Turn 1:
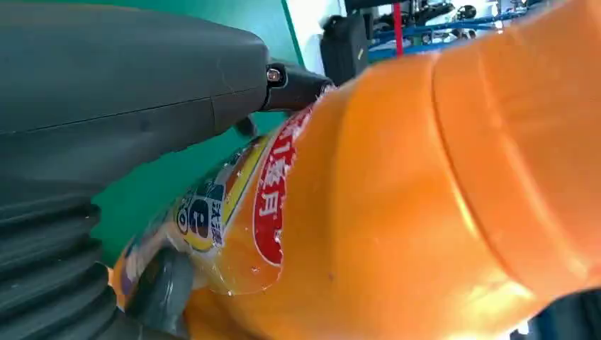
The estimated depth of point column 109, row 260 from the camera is 0.330 meters.
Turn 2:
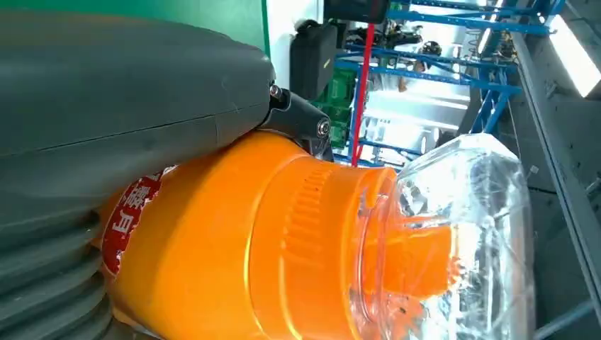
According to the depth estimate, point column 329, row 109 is 2.811 meters from the camera.
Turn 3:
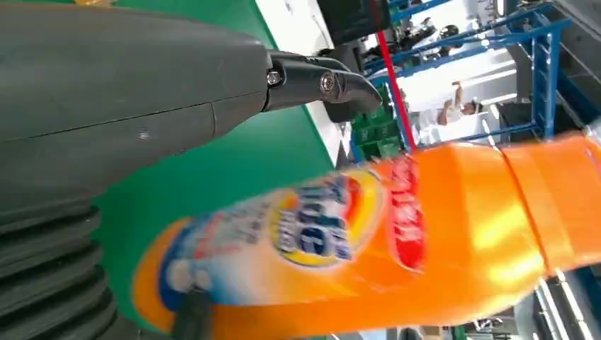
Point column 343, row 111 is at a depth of 1.054 meters.
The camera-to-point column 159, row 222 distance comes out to 0.370 meters.
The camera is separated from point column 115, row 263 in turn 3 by 0.311 meters.
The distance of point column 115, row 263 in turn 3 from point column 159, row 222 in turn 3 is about 0.070 meters.
